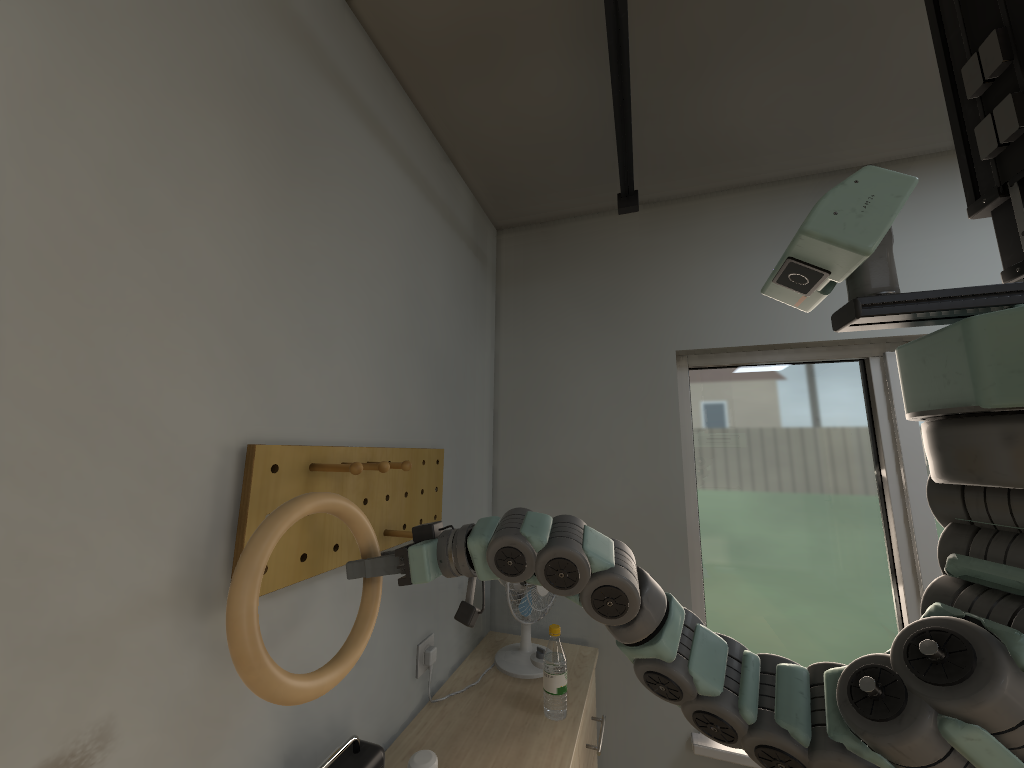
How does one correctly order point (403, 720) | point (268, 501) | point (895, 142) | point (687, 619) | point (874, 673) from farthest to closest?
point (895, 142), point (403, 720), point (268, 501), point (687, 619), point (874, 673)

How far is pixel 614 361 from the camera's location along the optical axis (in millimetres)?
1606

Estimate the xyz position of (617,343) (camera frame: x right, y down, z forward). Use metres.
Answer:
(0.434, -0.166, 1.614)

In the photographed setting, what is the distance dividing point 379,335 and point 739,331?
50.73 inches

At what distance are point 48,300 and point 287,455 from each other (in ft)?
1.16

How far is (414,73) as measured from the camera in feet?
3.63

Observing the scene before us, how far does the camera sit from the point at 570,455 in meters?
1.60

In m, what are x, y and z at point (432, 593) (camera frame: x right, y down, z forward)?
(-0.239, 0.630, 1.181)

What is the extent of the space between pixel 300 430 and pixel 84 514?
1.034 feet

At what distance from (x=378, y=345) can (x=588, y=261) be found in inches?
42.48

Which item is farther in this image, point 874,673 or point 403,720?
point 403,720

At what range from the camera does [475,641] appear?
1.45 metres

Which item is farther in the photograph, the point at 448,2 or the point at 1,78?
the point at 448,2

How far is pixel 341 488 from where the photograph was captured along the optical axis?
2.643ft

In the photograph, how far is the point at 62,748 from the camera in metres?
0.43

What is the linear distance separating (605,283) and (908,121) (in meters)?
1.04

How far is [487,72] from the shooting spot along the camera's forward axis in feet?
3.61

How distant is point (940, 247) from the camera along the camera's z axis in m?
1.33

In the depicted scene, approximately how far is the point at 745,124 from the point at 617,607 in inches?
59.02

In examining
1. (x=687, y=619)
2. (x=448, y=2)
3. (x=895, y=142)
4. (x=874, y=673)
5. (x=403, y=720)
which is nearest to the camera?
(x=874, y=673)

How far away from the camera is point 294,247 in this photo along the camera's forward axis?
0.76 meters

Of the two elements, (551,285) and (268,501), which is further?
(551,285)

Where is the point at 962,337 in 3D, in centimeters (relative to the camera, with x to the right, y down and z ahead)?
(44.0, -4.5, 38.4)
